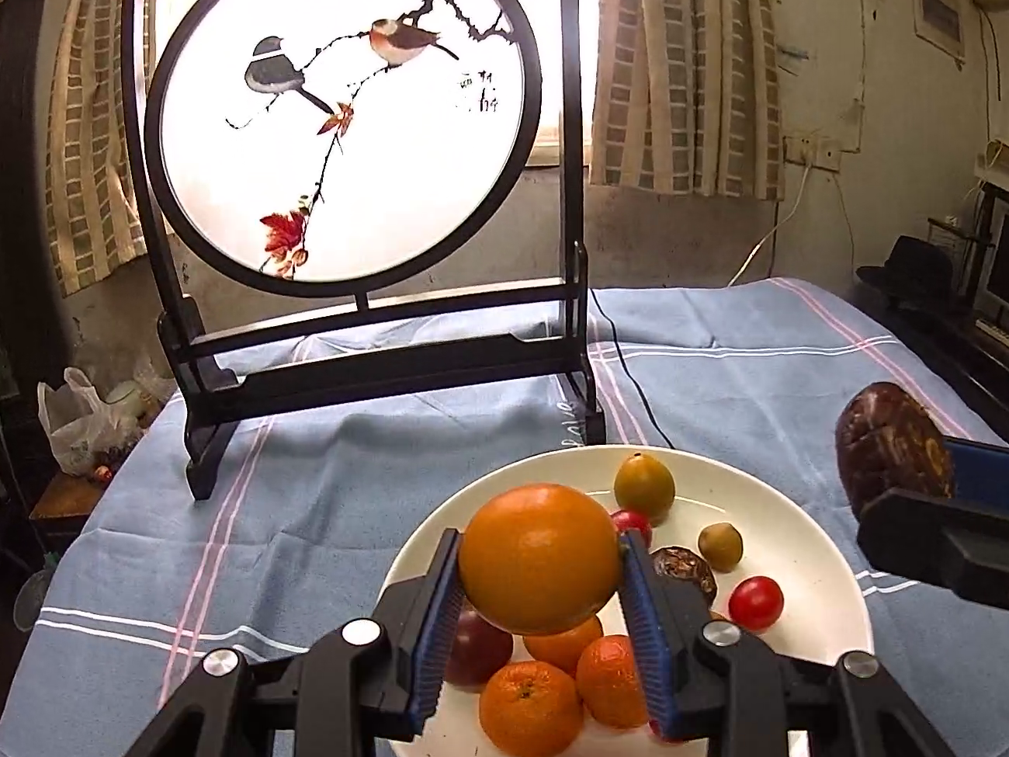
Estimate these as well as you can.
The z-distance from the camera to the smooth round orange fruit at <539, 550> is ninety-eight millimetres.
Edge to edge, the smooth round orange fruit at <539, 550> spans thirty-six millimetres.
